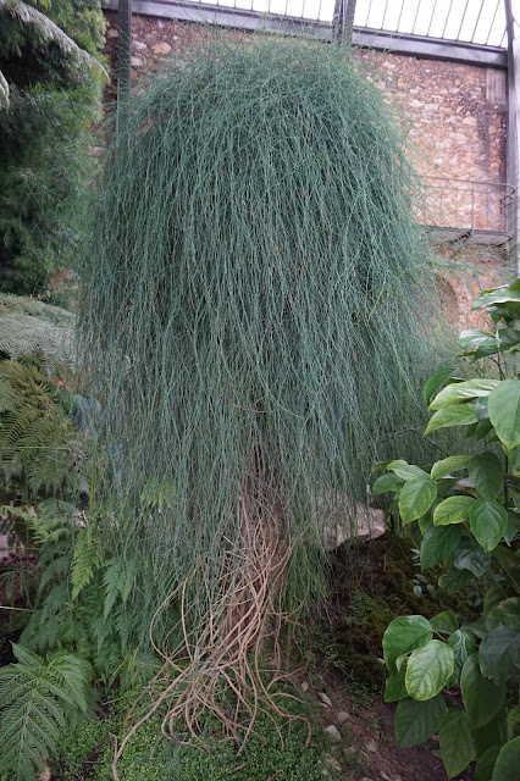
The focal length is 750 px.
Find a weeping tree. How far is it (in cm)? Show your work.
Position in the image: (252, 343)
Endpoints: (197, 727), (276, 44)
Size in pixels = sqrt((276 - 197)^2 + (727 - 44)^2) = 688 px
True size ≈ 278.0 cm
Depth = focal length * true size / size in pixels = 750 * 278.0 / 688 = 303.1 cm
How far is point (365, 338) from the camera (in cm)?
309.9
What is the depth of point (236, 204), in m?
2.97
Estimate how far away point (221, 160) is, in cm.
299.8
